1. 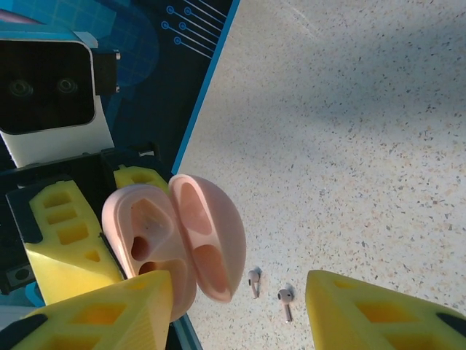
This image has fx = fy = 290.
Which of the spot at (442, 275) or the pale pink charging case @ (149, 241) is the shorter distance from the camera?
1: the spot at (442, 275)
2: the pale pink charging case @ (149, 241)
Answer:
2
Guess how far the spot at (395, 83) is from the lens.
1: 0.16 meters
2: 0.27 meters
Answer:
2
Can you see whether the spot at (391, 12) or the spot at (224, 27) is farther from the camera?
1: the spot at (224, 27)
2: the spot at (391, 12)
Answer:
1
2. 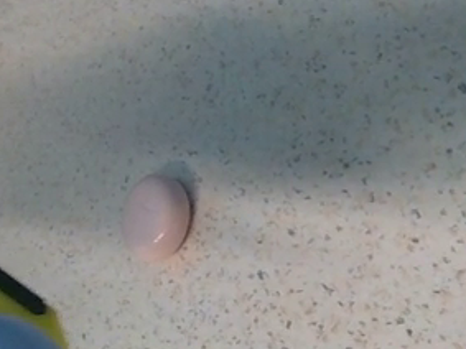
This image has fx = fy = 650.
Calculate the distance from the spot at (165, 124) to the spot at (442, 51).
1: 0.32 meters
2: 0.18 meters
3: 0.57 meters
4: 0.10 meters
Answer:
2
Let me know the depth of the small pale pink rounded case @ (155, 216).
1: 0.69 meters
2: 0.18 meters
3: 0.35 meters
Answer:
3
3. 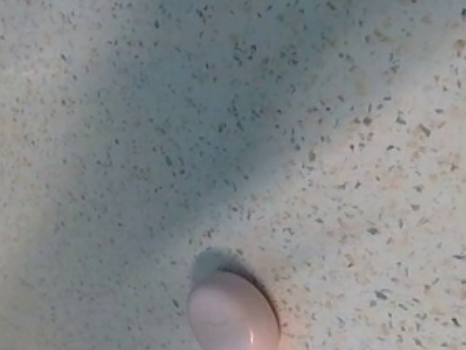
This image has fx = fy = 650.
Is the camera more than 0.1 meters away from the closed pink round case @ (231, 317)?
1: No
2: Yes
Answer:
2
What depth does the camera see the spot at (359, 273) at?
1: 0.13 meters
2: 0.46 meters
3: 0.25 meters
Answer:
3
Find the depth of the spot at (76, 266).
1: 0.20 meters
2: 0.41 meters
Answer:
2
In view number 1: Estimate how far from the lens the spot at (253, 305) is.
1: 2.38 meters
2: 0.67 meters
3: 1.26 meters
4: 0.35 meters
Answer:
4
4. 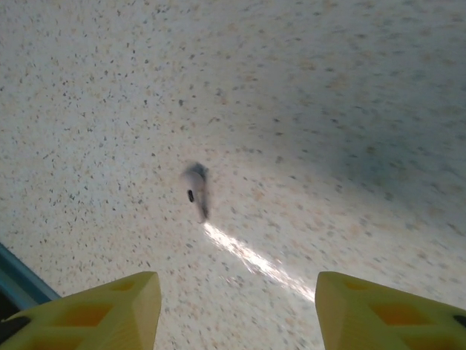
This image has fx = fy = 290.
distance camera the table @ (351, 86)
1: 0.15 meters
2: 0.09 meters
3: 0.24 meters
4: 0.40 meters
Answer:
1
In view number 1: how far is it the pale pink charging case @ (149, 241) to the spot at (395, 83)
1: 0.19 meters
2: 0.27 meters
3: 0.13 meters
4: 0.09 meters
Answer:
2
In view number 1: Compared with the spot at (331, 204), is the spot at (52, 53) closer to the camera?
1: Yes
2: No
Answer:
1
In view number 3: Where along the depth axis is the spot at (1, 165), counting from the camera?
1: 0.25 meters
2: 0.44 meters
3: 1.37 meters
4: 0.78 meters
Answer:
2
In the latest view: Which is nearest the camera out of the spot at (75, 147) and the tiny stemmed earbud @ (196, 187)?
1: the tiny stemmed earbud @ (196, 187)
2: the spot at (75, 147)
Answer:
1
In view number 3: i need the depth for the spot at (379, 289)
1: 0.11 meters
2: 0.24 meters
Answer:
2
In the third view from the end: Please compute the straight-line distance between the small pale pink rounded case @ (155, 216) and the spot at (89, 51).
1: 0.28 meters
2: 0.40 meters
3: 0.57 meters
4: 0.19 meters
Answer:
4
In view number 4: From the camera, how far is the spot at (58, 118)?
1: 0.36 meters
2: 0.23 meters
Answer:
2
